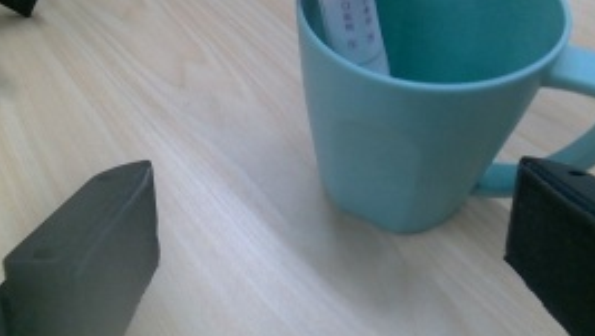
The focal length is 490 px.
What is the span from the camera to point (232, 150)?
252 millimetres

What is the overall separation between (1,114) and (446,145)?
0.826 feet

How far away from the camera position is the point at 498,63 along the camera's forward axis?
194 millimetres

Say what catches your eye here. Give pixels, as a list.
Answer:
- teal mug (426,85)

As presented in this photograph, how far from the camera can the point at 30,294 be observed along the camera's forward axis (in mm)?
64

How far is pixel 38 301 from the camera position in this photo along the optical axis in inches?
2.52

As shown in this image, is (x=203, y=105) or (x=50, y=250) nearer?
(x=50, y=250)

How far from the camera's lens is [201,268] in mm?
214

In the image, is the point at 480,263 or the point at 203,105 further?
the point at 203,105

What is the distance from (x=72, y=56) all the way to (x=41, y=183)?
0.10m

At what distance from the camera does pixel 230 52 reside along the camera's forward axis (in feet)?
0.98

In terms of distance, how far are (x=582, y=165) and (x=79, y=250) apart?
174 millimetres

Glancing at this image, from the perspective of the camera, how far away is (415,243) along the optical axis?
0.709 ft

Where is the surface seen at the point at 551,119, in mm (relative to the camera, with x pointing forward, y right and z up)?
(255, 133, 26)

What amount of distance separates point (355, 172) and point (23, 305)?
0.457 ft

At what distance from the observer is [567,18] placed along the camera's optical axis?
150 mm

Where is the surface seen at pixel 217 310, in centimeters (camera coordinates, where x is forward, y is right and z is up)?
(20.3, -3.4, -6.0)

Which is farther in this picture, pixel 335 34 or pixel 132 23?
pixel 132 23
